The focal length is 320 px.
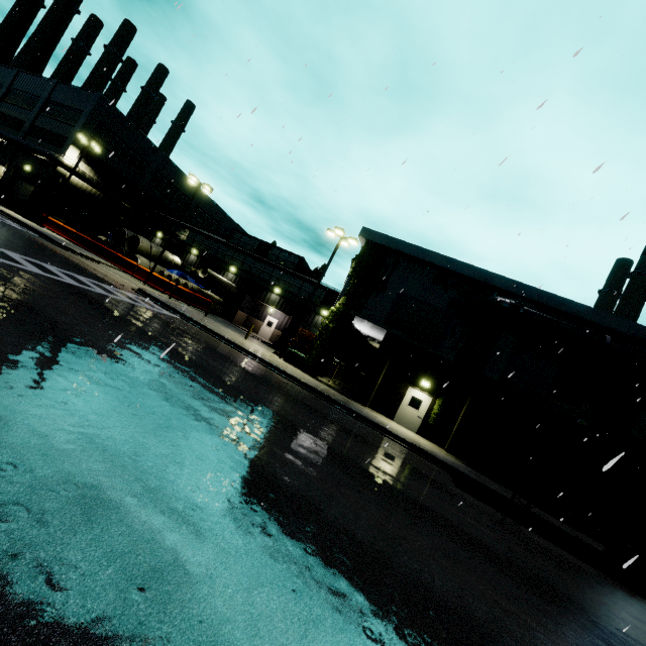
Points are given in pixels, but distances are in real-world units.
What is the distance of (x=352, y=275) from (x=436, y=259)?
5441mm

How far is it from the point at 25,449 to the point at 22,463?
10.2 inches

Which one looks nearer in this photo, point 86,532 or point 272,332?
point 86,532

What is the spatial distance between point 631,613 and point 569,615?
3.94 m

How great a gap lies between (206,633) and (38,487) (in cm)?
207

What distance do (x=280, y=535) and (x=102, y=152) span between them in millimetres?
45519

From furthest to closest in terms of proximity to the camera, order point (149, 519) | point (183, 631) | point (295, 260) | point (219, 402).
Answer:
1. point (295, 260)
2. point (219, 402)
3. point (149, 519)
4. point (183, 631)

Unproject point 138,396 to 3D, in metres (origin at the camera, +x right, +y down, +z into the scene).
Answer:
(-3.49, 1.39, 6.11)

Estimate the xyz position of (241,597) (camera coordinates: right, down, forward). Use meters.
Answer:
(-0.76, 2.56, 3.02)

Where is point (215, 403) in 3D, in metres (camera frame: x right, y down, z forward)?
(-2.62, 1.96, 7.87)

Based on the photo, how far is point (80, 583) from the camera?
244cm

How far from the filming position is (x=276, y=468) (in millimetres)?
6020

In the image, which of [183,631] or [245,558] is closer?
[183,631]

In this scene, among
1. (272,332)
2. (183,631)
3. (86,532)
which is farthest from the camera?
(272,332)

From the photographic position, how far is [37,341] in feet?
20.4

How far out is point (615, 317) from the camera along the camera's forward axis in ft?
56.0

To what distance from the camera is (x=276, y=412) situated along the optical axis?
32.1 feet

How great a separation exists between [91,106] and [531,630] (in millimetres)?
47994

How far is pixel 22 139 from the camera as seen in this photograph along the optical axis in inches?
1335

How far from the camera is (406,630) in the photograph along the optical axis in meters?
3.66

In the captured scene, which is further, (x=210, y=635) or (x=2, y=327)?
(x=2, y=327)

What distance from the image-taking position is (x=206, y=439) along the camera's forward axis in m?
5.77

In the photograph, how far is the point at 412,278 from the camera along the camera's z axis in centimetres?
2155
